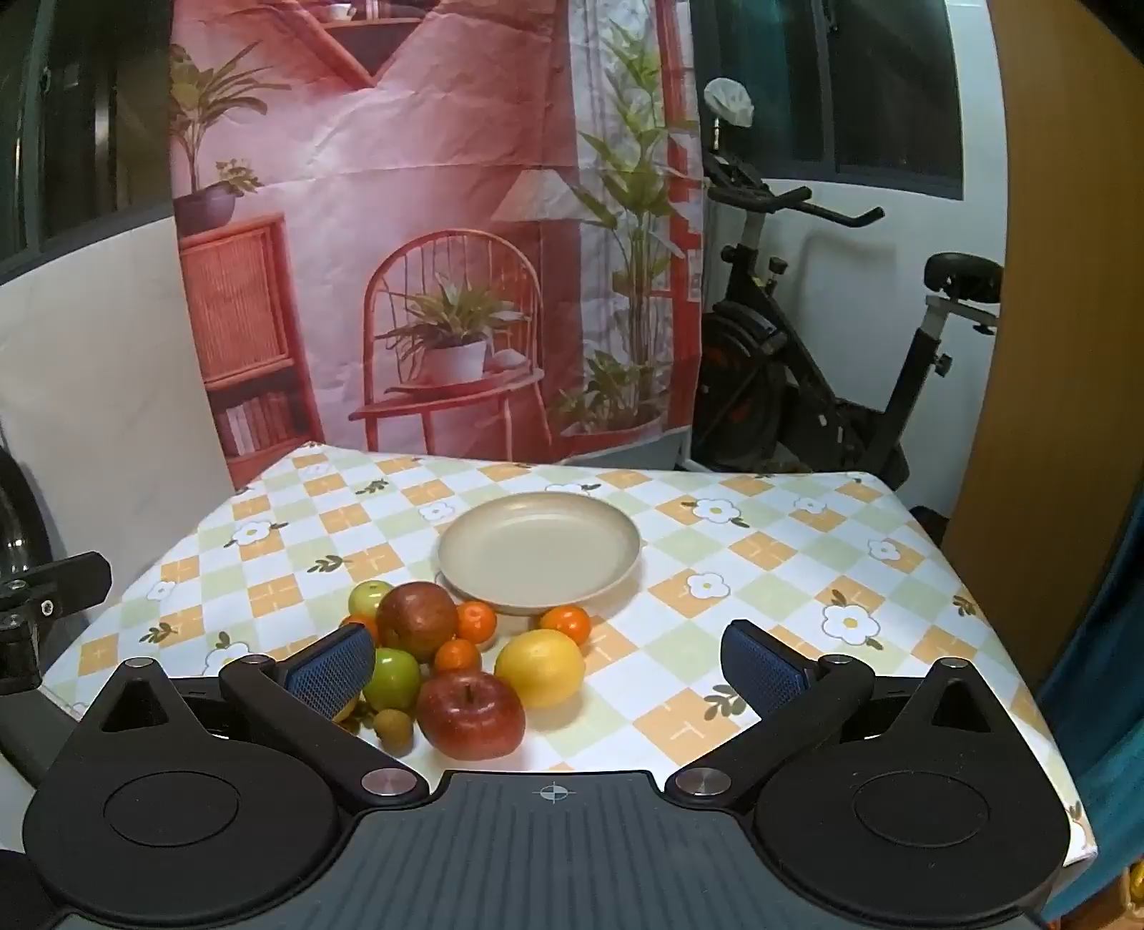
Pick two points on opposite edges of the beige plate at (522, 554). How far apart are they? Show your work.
Physical size: about 19.8 cm
Edges: (443, 573), (635, 526)
Size in the image = sqrt((635 - 443)^2 + (573 - 526)^2) = 198 px
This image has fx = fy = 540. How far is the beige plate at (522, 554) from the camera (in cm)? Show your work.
Depth = focal length * physical size / size in the image = 540 * 19.8 / 198 = 54.0 cm
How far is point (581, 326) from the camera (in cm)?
125.6
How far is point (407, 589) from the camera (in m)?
0.40
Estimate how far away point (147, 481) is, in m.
1.11
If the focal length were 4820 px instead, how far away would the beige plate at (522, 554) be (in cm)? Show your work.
Depth = focal length * physical size / size in the image = 4820 * 19.8 / 198 = 482.0 cm
